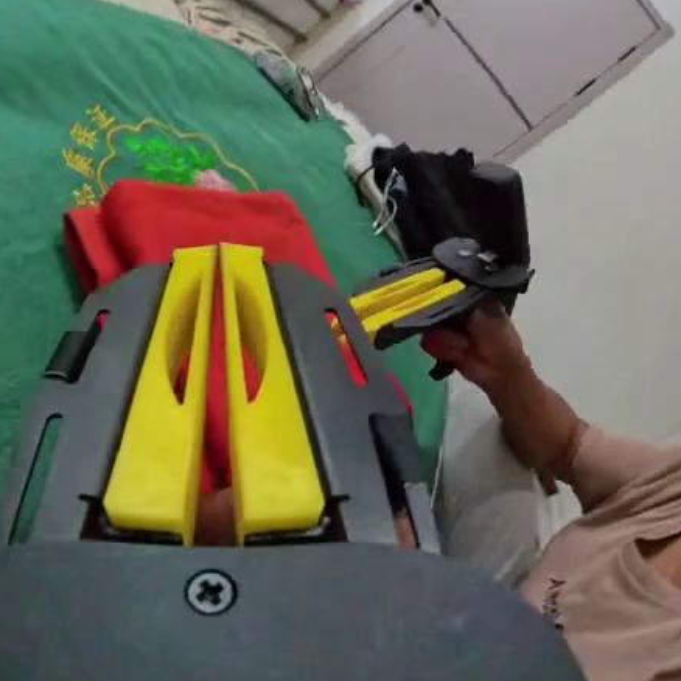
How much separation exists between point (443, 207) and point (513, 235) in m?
0.487

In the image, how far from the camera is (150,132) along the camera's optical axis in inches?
13.85

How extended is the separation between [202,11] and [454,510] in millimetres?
963

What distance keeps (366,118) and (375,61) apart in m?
0.344

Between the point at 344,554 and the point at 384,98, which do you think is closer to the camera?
the point at 344,554

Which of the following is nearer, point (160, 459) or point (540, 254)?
point (160, 459)

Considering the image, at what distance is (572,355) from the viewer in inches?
101.04

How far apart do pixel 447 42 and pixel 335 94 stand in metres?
0.723

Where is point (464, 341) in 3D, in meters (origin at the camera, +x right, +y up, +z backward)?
(0.112, -0.003, -0.398)

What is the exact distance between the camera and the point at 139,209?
0.231 meters

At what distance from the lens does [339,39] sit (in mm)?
2170

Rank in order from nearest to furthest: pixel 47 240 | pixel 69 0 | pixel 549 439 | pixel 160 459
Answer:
1. pixel 160 459
2. pixel 47 240
3. pixel 69 0
4. pixel 549 439

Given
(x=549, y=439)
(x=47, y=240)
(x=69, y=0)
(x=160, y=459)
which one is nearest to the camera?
(x=160, y=459)

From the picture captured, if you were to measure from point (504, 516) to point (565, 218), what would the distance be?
7.235ft

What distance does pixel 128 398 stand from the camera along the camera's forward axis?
2.98 inches

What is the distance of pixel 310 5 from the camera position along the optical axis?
1856mm

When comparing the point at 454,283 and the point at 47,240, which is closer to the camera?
the point at 47,240

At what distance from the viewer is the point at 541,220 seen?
7.615ft

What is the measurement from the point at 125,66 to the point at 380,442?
458mm

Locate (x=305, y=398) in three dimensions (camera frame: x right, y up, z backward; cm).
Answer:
(-0.6, -1.1, -8.5)

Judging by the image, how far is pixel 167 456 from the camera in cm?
7.0

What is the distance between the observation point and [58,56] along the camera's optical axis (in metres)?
0.265

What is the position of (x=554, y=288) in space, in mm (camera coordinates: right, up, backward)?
(1257, 254, -2454)
